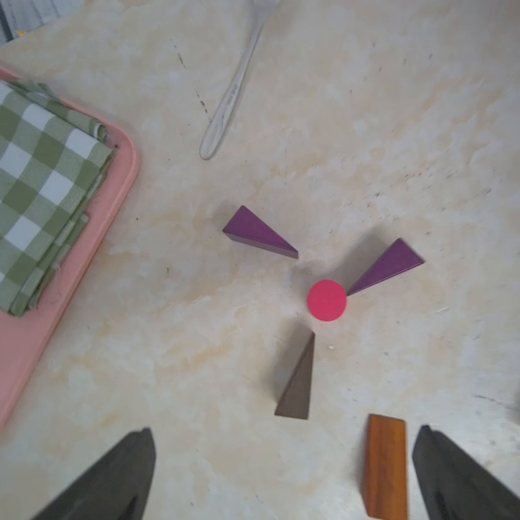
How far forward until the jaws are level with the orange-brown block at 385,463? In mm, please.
For the fingertips to be even with the orange-brown block at 385,463, the arm must advance 72 millimetres.
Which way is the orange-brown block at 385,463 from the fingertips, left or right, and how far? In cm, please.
In the left-right direction, the orange-brown block at 385,463 is displaced from the claw by 8.1 centimetres to the right.
